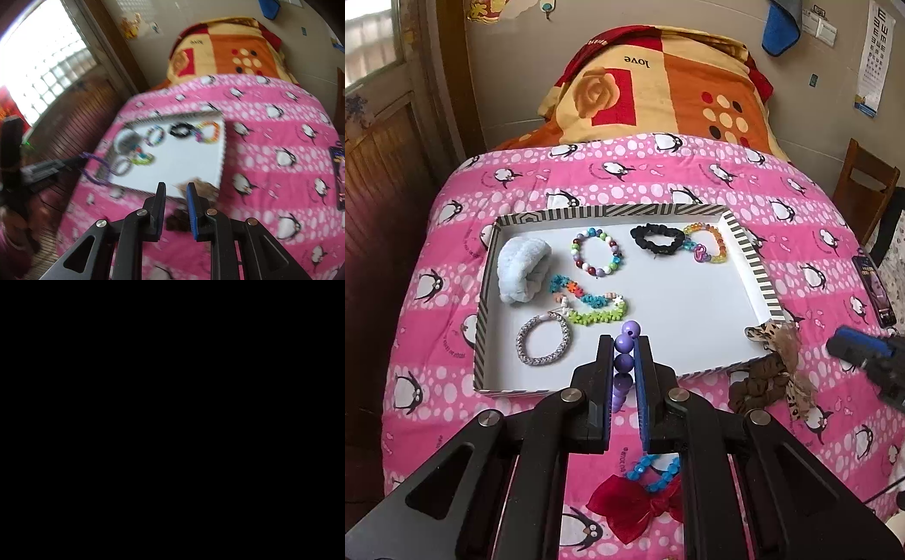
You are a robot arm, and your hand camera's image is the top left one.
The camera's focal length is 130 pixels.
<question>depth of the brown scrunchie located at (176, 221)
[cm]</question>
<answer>Roughly 19.2 cm</answer>
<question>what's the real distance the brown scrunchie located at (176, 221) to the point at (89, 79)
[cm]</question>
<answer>Roughly 69.8 cm</answer>
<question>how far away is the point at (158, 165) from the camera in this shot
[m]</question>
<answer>Roughly 0.311 m</answer>
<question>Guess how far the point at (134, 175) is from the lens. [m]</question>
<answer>Roughly 0.317 m</answer>
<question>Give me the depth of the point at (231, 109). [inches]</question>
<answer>Roughly 13.2 in</answer>
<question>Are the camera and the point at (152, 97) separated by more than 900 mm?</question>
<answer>No</answer>
